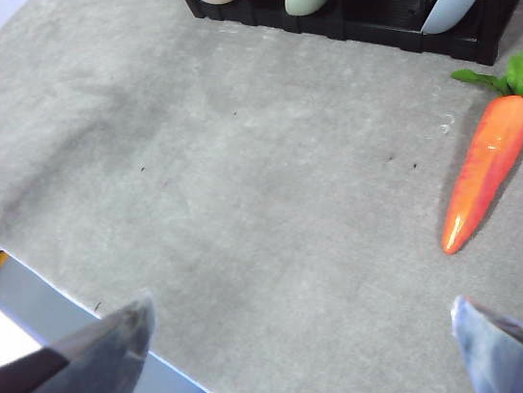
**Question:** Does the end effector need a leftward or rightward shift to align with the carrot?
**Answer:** right

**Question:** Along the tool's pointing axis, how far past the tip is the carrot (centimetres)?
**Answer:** 23.7

